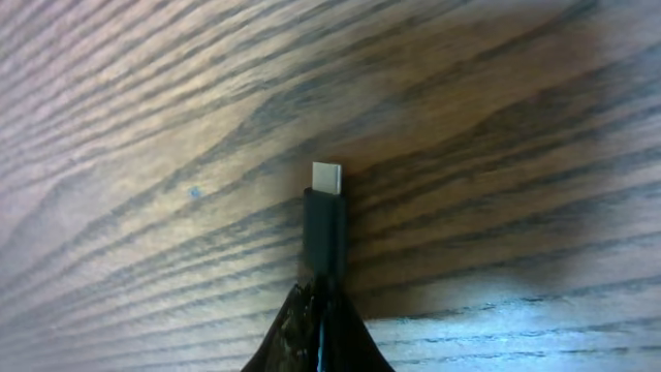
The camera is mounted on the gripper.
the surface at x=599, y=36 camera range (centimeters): 6.0
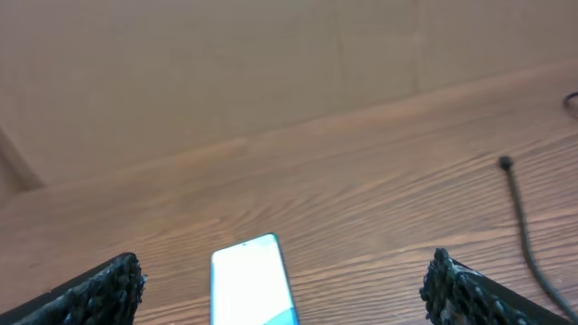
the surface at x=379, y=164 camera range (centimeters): 43.2
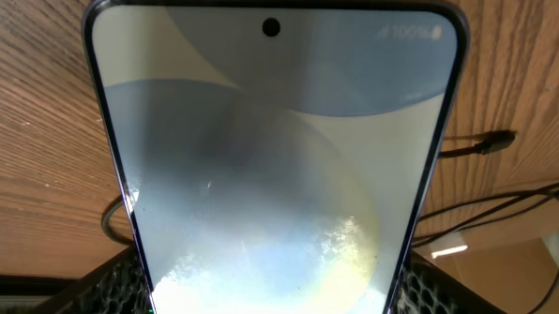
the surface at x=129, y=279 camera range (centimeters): 8.0
